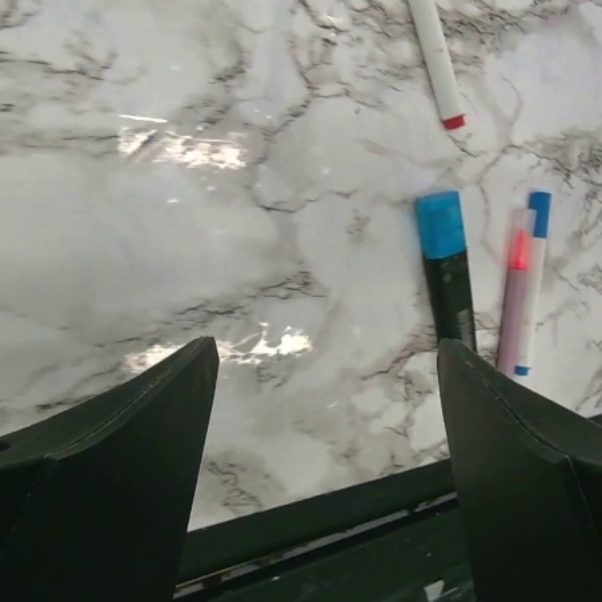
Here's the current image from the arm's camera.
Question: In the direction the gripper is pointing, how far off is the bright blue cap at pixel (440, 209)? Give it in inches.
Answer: ~5.2 in

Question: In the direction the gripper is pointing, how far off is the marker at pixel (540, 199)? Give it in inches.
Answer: ~7.2 in

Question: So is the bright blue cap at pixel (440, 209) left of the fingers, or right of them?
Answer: right

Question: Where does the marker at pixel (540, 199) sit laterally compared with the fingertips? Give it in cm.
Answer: right: 13.1 cm

